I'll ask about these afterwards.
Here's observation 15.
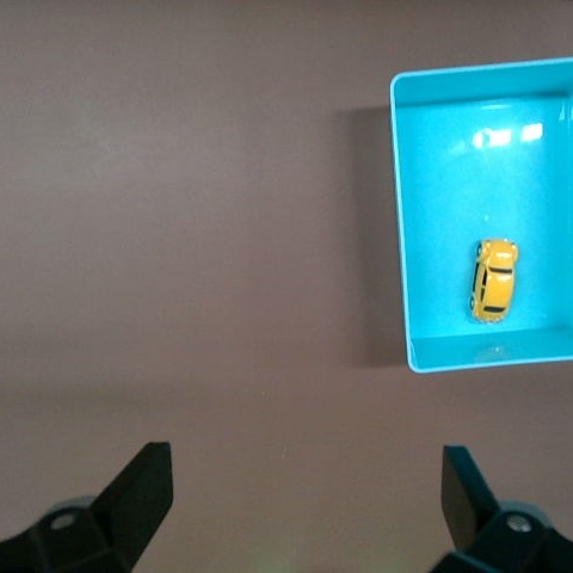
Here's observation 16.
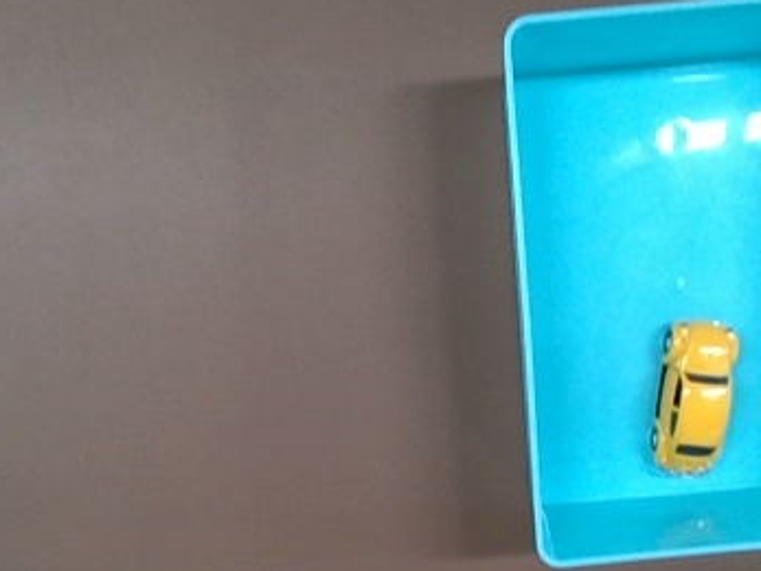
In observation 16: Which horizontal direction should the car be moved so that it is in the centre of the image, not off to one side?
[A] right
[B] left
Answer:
B
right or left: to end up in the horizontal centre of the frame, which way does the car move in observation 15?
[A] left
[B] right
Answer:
A
